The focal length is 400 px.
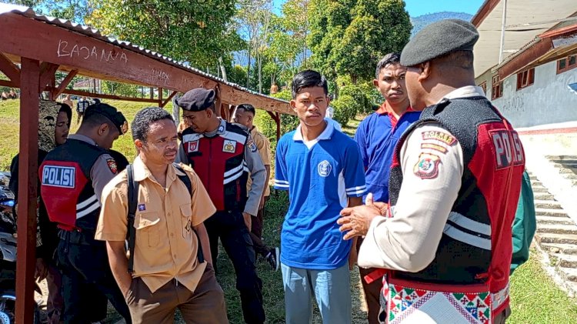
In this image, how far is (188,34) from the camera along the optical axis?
32.1 feet

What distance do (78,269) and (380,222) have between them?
209cm

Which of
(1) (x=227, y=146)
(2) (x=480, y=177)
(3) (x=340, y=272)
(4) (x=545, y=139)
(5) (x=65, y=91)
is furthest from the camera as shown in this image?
(4) (x=545, y=139)

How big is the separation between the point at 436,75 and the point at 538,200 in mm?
5761

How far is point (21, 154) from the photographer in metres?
2.44

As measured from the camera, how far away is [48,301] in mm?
3166

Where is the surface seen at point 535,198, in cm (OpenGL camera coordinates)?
(379, -57, -615)

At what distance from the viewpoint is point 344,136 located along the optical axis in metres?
2.48

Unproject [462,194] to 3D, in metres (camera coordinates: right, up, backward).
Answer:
(0.56, -0.10, -1.28)

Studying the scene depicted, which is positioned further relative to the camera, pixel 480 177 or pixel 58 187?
pixel 58 187

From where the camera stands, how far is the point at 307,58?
34594 mm

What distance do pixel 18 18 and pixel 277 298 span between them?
126 inches

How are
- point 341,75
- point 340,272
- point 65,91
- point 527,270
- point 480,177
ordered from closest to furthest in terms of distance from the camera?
1. point 480,177
2. point 340,272
3. point 527,270
4. point 65,91
5. point 341,75

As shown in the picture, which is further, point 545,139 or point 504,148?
point 545,139

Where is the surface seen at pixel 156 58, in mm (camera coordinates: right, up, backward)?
(-1124, 878, -3414)

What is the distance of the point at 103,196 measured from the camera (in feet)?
6.87

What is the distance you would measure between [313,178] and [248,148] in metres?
1.08

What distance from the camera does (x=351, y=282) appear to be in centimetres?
444

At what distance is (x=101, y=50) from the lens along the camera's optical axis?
2717 mm

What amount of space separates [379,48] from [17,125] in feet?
55.5

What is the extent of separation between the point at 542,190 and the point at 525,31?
4559mm

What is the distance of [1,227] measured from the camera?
10.4 ft
